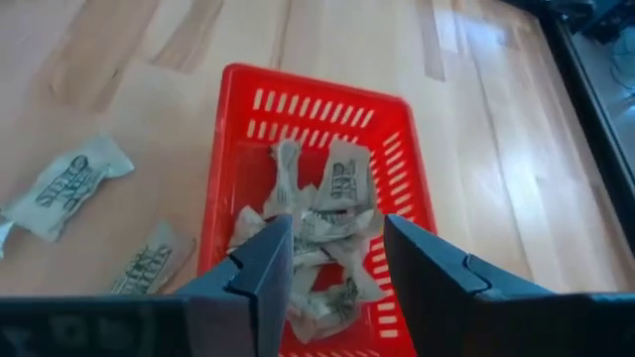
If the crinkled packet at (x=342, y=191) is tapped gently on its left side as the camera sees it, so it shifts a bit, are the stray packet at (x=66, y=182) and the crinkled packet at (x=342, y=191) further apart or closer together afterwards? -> Further apart.
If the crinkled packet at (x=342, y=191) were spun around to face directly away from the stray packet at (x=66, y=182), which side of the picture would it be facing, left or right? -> Right.
